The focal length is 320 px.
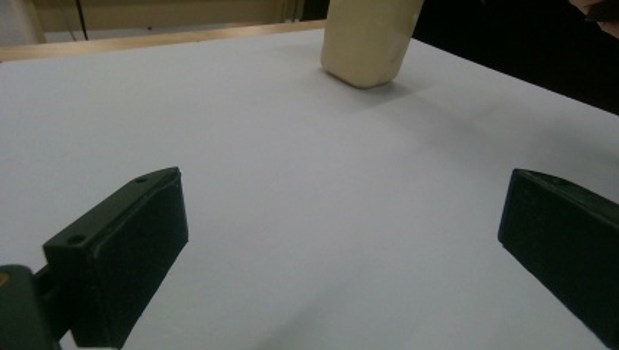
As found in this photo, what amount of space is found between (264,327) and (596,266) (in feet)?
0.419

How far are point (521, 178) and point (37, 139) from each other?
0.285 meters

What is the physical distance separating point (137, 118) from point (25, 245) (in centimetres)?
13.1

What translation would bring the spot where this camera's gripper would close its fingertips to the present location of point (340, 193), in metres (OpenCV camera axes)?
(0.013, 0.011, 0.119)

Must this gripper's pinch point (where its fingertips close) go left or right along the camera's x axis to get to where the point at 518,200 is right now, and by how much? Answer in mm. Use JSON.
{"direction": "right", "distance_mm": 48}

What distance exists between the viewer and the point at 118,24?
1.352 meters

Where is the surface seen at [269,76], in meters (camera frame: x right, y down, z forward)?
(-0.047, -0.114, 0.366)

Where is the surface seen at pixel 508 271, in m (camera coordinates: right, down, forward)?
(0.127, 0.062, 0.200)

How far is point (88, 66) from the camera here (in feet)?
1.037

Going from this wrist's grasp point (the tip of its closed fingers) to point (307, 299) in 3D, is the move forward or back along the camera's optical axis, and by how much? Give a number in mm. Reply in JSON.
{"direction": "forward", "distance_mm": 52}

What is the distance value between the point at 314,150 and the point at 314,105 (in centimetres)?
8.2

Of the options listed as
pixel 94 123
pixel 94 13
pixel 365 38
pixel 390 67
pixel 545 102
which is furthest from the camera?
pixel 94 13

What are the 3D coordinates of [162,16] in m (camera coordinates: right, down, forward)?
(-0.683, -0.738, 1.463)

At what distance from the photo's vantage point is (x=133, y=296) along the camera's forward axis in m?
0.067

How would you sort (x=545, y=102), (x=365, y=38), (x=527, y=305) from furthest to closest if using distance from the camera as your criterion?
(x=545, y=102)
(x=365, y=38)
(x=527, y=305)

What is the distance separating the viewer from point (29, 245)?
0.160m

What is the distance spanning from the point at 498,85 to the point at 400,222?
0.374 meters

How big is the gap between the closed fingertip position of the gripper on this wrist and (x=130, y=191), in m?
0.064

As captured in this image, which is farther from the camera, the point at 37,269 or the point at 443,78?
the point at 443,78

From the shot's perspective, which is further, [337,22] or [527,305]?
[337,22]

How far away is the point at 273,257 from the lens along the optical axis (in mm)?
180

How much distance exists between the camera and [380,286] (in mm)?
177

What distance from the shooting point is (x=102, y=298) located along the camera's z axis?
2.30 inches

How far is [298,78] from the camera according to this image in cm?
37.7

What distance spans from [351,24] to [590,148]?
11.91 inches

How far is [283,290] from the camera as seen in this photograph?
165mm

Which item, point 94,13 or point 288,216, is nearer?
point 288,216
